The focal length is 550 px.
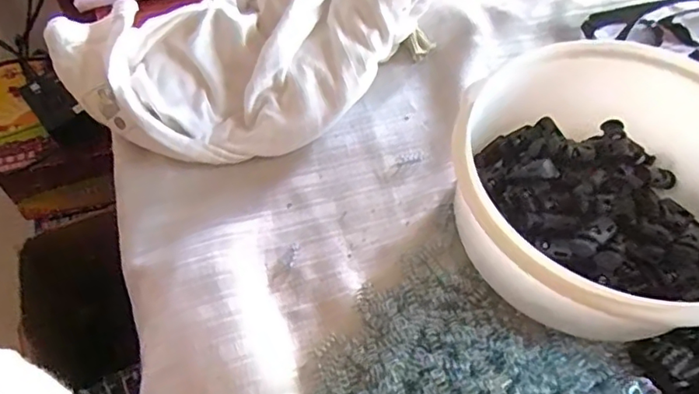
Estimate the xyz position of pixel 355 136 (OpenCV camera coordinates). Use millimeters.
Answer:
(3, -43, 392)

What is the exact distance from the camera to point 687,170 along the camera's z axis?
0.356 metres

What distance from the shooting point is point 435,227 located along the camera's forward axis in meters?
0.352

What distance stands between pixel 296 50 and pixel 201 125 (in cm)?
8.4

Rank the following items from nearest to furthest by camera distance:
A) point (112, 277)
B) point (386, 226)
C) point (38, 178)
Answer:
point (386, 226) < point (38, 178) < point (112, 277)

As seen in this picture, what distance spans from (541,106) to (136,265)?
273 millimetres

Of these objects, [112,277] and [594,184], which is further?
[112,277]

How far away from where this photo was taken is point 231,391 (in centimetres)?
28.8

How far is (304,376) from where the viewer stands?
0.996 feet

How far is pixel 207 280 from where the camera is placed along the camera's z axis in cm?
31.6

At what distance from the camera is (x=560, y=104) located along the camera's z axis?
356mm

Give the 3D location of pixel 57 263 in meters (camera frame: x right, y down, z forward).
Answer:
(-0.430, 0.098, 0.773)

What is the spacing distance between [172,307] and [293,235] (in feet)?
0.282

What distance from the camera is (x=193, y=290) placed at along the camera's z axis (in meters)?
0.313

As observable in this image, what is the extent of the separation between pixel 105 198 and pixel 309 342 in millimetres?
585

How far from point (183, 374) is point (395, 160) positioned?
19.2 cm

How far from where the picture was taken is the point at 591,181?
32.4cm

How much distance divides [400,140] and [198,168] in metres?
0.142

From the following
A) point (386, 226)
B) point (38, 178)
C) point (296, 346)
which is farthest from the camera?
point (38, 178)

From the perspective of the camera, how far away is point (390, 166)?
0.380 m

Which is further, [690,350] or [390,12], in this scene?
[390,12]

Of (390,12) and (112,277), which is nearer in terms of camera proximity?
(390,12)

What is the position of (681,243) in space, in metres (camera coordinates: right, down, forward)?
(0.177, 0.024, 0.316)
